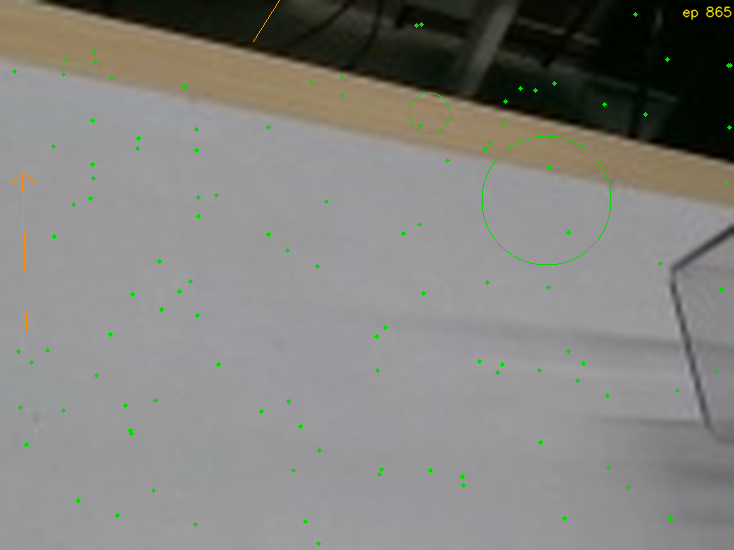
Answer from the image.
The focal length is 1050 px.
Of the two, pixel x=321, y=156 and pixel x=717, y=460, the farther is pixel x=321, y=156.
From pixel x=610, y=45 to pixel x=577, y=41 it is 3.4 in.
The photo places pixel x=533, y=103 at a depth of 92.8 in.
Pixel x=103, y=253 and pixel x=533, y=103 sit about 83.8 in from each other.
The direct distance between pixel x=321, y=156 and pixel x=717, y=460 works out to 7.2 in.
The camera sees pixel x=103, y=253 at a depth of 12.1 in.
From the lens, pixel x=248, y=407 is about 10.9 in away.
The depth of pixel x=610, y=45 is 102.0 in.
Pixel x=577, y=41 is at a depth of 101.6 in.
